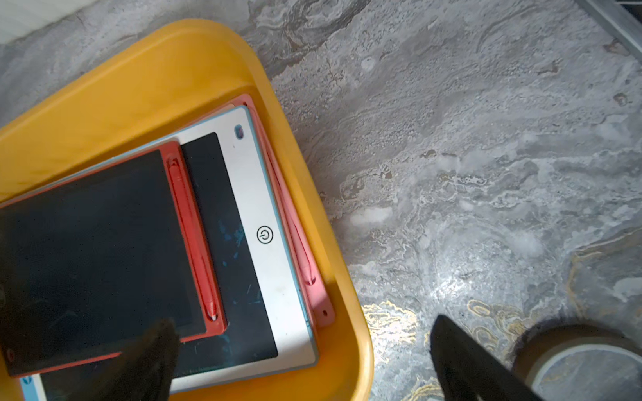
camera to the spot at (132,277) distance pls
about 21.0 cm
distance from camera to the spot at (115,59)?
about 16.1 cm
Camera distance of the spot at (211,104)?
about 21.6 cm
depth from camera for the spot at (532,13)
about 19.4 cm
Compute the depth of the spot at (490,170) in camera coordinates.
about 20.3 cm
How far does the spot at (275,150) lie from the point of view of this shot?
about 19.7 cm
